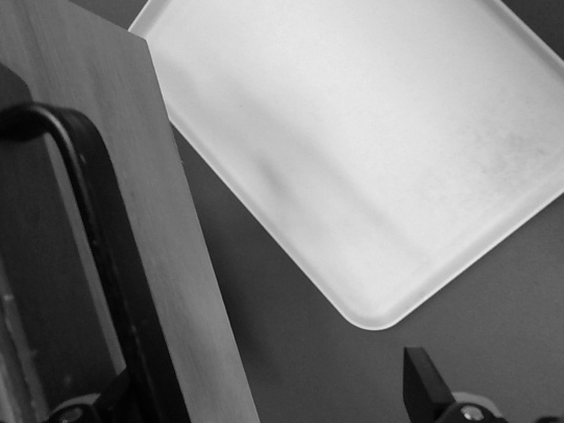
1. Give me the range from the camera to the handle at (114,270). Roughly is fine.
12 cm.
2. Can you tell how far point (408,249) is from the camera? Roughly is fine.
35 cm.
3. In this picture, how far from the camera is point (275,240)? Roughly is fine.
39 cm.
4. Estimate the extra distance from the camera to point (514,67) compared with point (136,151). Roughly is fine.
11 cm.
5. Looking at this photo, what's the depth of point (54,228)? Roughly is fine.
14 cm.
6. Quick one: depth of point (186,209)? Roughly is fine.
21 cm.
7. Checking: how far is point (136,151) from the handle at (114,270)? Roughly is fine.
9 cm.
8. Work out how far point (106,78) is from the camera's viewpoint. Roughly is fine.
19 cm.
